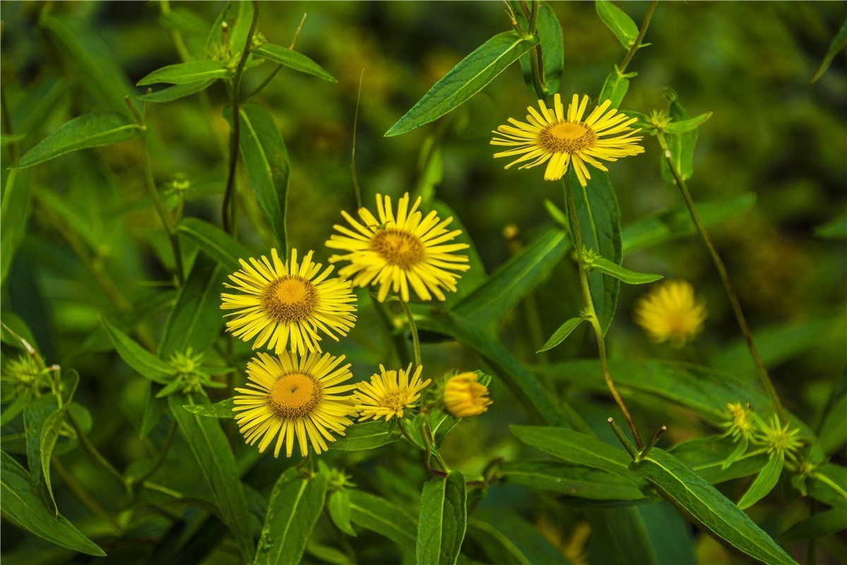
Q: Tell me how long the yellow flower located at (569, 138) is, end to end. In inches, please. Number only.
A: 1.4
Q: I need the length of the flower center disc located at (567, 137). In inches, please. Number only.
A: 0.5
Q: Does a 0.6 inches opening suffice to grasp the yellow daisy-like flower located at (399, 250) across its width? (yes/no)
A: No.
